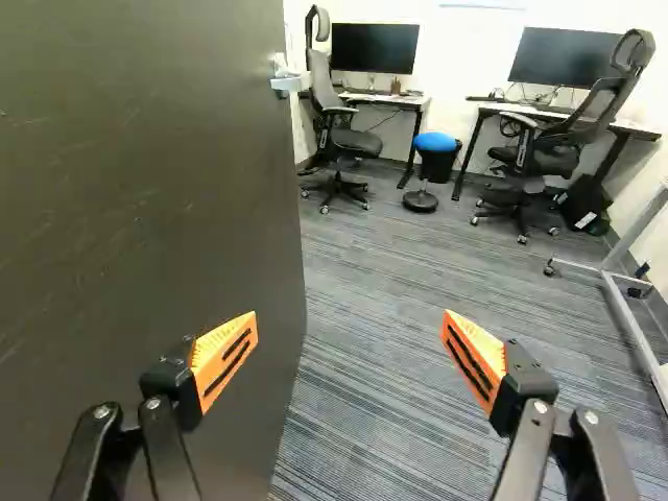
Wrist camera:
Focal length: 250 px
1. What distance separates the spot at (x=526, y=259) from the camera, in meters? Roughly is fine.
1.69 m.
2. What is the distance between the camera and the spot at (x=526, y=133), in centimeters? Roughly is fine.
155 cm.
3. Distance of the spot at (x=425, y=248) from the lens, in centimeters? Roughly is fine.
174 cm.
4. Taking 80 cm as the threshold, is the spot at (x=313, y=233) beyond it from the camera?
Yes.
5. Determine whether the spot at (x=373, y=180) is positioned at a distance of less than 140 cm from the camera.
No.
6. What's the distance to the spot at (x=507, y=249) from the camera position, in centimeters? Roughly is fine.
176 cm.
